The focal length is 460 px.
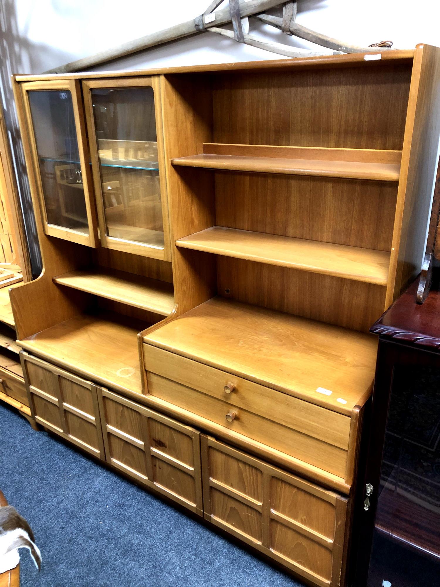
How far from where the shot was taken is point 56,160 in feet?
6.52

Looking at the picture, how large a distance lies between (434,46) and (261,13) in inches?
24.5

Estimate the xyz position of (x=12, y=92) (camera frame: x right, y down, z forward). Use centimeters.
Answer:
(-115, -111, 254)

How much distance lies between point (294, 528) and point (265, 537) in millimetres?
150

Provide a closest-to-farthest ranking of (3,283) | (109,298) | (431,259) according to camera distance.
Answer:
(431,259)
(109,298)
(3,283)

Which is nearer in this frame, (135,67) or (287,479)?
(287,479)

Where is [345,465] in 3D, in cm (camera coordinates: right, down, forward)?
(35, 48, 128)

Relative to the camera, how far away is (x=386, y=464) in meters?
1.22

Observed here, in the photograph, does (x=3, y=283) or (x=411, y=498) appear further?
(x=3, y=283)

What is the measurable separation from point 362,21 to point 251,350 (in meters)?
1.06

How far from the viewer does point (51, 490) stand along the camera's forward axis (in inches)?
78.7

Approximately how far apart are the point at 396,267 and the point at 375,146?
1.37 feet

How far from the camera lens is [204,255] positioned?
1.82 metres

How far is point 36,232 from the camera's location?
282 centimetres

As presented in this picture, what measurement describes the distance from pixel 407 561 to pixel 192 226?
4.15 feet

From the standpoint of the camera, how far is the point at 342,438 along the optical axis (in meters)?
1.26

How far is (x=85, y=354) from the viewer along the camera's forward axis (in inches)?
80.2

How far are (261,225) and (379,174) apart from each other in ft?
1.95

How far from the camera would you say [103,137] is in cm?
176

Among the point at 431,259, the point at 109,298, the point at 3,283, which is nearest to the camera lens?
the point at 431,259

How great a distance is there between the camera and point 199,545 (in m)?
1.74

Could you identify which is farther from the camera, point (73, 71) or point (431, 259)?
point (73, 71)

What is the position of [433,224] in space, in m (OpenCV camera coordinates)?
(0.55, -0.18, 1.18)
